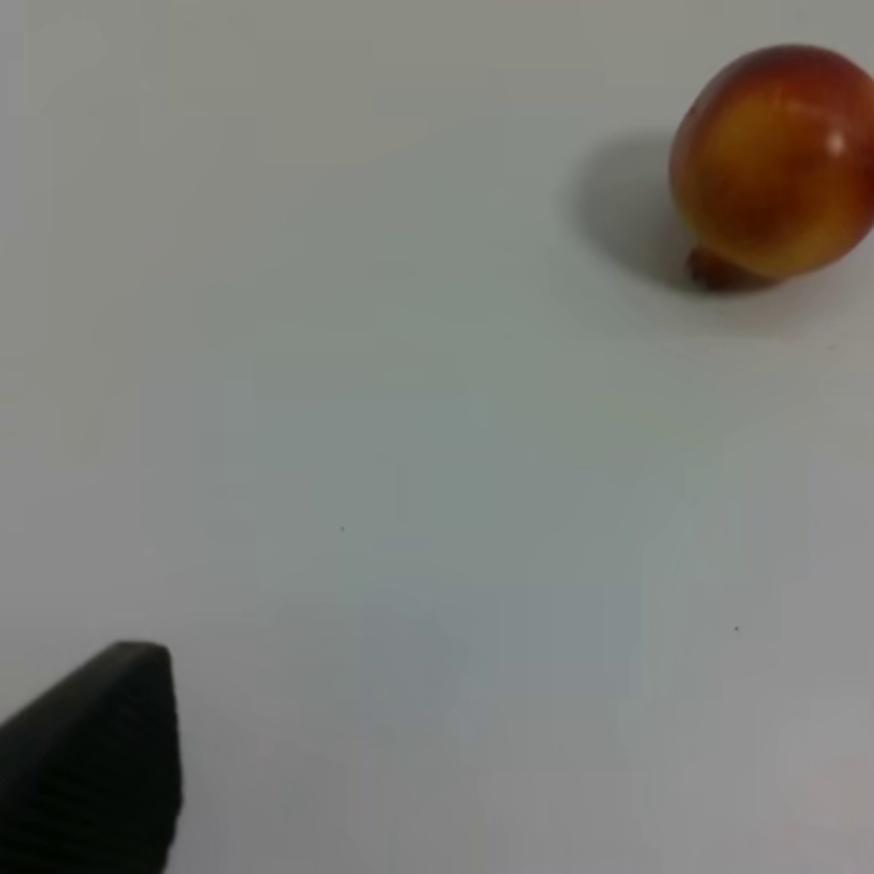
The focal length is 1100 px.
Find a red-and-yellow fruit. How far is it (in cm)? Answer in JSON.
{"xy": [785, 164], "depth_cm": 35.9}
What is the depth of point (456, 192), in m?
0.438
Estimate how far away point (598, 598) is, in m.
0.356
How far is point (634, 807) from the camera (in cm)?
32.4
